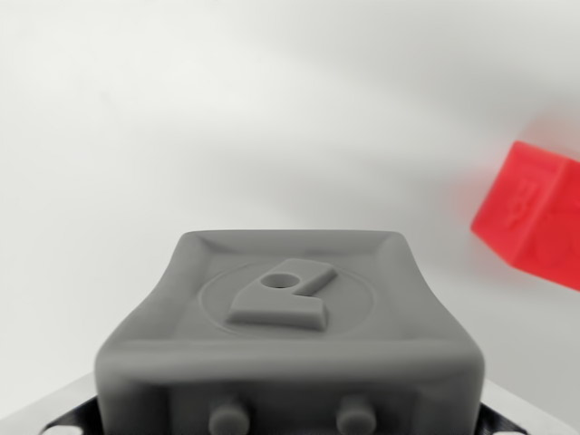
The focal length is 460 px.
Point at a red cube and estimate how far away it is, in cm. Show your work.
Position in the image: (526, 219)
Opposite edges: (521, 269), (562, 156)
Span in the image = sqrt((562 - 521)^2 + (269 - 156)^2) = 120 px
Physical span: about 5.3 cm
Distance from the camera = focal length * physical span / span in the image = 460 * 5.3 / 120 = 20.3 cm
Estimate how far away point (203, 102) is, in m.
0.24
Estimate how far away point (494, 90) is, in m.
0.24
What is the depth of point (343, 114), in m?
0.24
